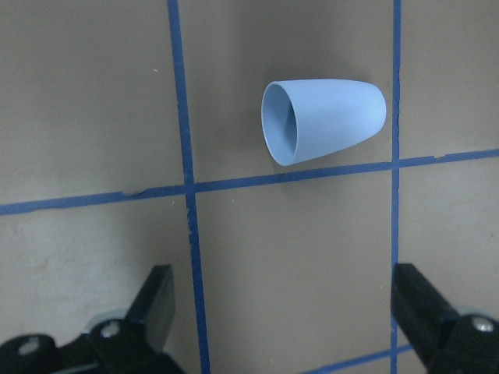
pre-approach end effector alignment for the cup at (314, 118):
Right: 1.4 inches, then up: 2.5 inches.
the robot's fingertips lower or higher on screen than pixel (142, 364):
Higher.
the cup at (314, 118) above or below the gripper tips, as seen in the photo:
Above.
